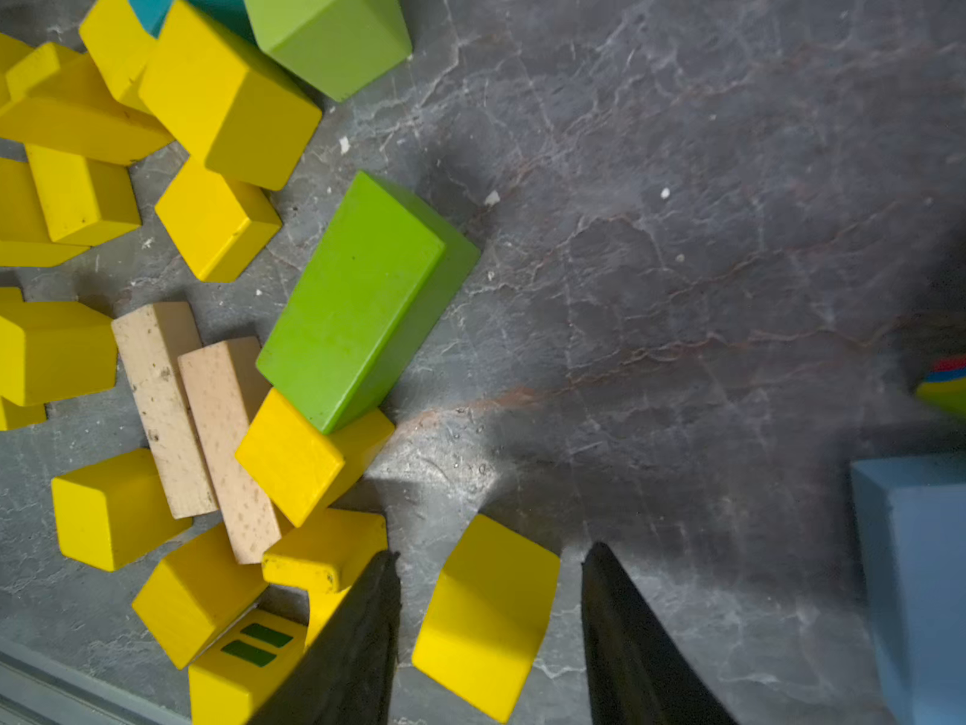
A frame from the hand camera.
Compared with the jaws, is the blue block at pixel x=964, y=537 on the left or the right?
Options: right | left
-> right
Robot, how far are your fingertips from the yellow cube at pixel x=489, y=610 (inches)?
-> 0.6 inches
